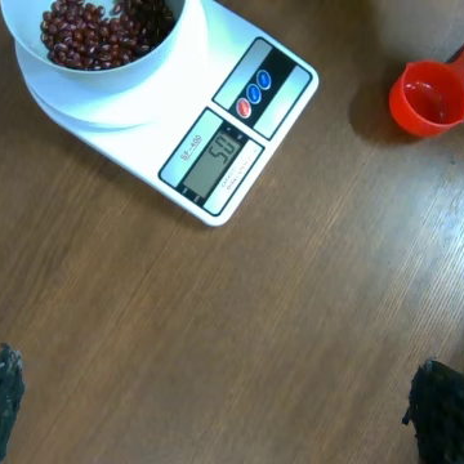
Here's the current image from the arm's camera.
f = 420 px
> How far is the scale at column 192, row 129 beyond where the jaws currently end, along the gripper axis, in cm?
About 24.9 centimeters along the axis.
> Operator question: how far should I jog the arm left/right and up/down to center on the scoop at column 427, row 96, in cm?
16.7 centimeters to the right and 2.3 centimeters up, then it's aligned.
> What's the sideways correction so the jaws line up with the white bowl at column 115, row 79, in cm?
Looks like 7.0 centimeters to the left.
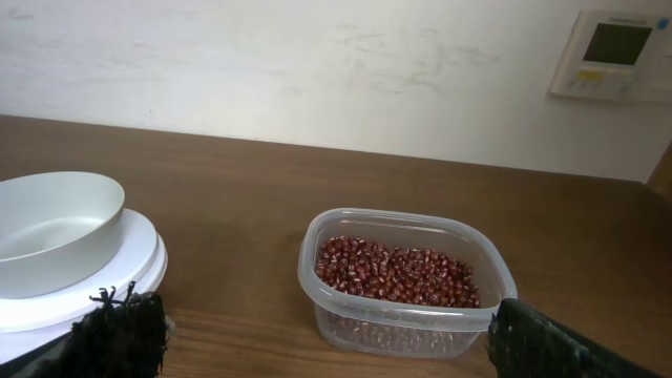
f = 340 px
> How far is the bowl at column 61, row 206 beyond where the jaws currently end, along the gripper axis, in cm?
About 19.9 centimeters along the axis.
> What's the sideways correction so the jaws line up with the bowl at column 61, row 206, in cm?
Looks like 24.9 centimeters to the left.
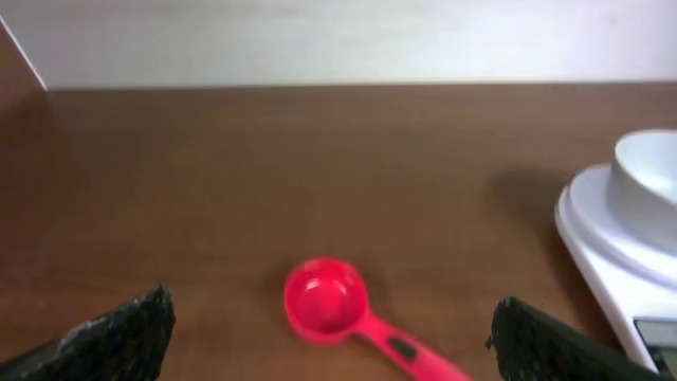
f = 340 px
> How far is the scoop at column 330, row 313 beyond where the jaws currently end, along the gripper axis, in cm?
About 11.6 centimeters along the axis.
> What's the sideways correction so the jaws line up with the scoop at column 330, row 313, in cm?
Looks like 0.6 centimeters to the left.
